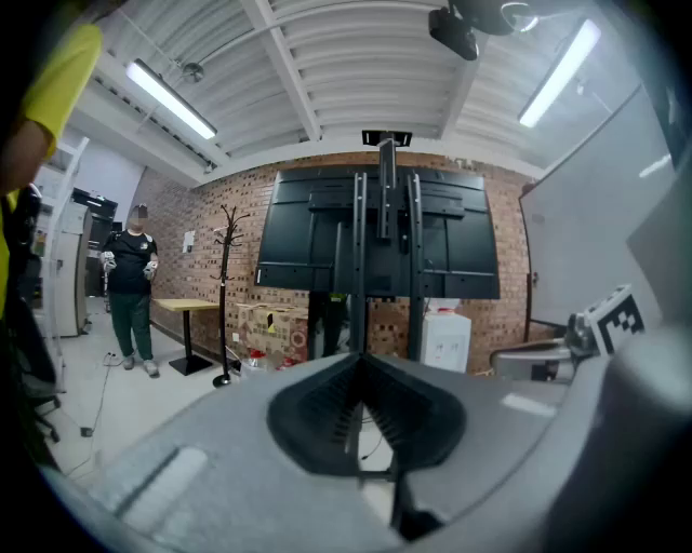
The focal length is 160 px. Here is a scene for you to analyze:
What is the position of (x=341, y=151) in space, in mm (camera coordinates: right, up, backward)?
(-86, 1295, -1473)

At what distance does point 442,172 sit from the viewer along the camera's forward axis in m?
0.690

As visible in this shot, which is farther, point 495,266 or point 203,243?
point 203,243

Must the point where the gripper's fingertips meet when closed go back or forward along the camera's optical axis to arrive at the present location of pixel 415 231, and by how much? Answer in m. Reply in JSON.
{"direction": "forward", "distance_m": 0.421}

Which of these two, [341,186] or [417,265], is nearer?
[417,265]

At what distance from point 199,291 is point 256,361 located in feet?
4.795

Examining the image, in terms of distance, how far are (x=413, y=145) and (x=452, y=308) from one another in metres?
1.583

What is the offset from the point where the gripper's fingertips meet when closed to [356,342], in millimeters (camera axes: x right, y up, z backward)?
(14, -167, -388)

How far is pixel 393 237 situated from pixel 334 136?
1.762 m

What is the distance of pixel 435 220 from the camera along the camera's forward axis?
0.645 metres

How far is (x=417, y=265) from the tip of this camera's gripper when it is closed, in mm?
472

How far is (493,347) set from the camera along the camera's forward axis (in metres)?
1.115

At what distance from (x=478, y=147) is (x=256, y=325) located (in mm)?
2710

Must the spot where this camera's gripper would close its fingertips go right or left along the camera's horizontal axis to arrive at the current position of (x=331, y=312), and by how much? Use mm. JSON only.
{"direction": "left", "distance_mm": 110}

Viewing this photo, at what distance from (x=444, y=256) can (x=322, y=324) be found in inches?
28.59

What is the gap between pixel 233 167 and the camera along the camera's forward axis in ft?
5.743

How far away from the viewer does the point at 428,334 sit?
846mm

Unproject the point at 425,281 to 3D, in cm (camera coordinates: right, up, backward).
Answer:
(30.4, -2.8, -61.5)

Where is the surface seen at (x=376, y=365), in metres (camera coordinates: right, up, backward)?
(0.017, -0.057, -0.093)

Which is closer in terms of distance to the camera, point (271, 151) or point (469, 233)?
point (469, 233)

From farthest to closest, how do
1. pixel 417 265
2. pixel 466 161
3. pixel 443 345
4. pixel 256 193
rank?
pixel 256 193
pixel 466 161
pixel 443 345
pixel 417 265

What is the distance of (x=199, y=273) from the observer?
1637mm

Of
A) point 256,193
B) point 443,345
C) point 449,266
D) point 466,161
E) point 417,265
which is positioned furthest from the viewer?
point 256,193

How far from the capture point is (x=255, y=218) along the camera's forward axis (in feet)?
5.039

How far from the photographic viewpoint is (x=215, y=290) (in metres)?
1.560

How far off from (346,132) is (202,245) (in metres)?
2.242

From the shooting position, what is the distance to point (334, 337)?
35.23 inches
